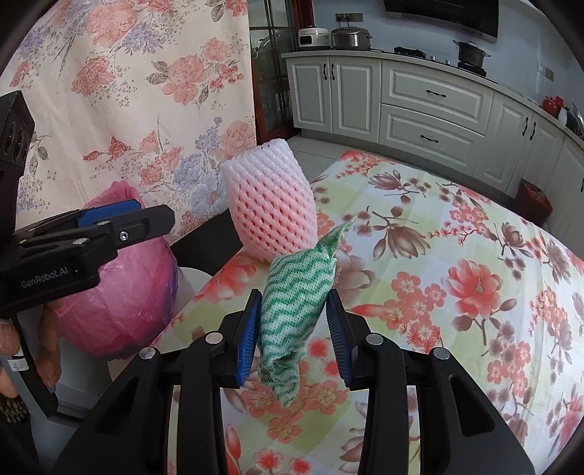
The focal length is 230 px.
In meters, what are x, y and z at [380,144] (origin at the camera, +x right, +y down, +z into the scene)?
(0.637, -0.706, 1.444)

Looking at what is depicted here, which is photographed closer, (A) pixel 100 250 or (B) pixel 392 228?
(A) pixel 100 250

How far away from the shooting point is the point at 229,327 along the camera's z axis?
3.33 inches

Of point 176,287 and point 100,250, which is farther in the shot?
point 176,287

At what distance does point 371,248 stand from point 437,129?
1.400 metres

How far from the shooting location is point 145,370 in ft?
0.173

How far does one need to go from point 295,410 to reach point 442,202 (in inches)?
12.10

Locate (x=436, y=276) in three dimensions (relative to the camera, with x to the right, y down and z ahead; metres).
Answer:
(0.147, 0.036, 0.196)

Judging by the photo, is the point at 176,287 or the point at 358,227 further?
the point at 176,287

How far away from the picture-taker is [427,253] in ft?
0.712

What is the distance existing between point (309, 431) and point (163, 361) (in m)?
0.130

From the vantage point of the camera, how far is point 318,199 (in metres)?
0.293

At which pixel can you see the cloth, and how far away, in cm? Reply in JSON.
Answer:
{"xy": [297, 292], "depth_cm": 10.5}

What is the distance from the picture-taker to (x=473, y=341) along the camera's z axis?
0.143m

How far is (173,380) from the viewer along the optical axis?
0.196 ft

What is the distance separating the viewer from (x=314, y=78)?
1.351 m

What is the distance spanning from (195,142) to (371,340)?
0.504 meters

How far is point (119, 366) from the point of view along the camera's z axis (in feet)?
0.801
